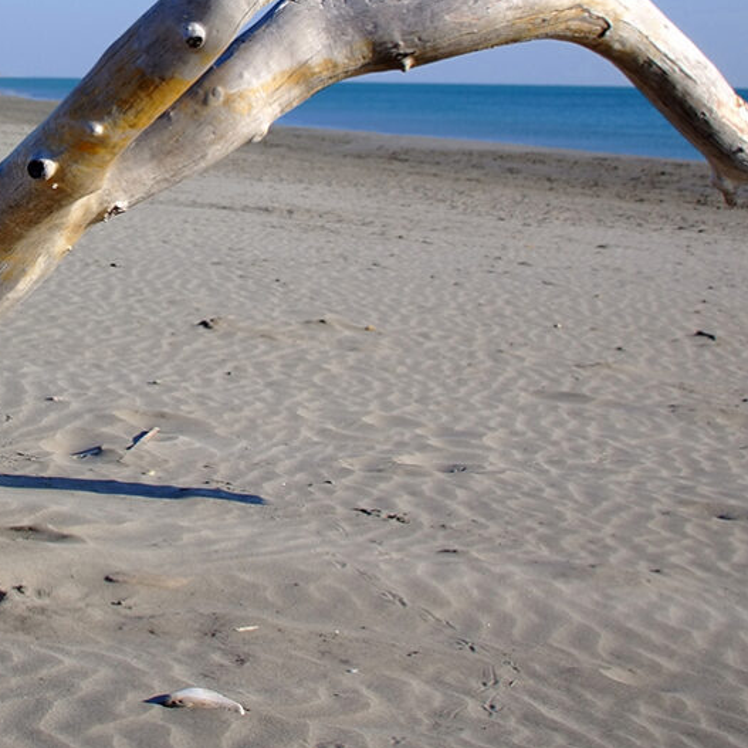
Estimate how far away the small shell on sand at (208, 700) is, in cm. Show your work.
Opposite edges: (160, 698), (246, 708)
True size ≈ 25.3 cm
Apparent size = √((246 − 160)² + (708 − 698)²) = 87 px
Focal length ≈ 1110 px
Distance = focal length × true size / apparent size = 1110 × 25.3 / 87 = 322.8 cm
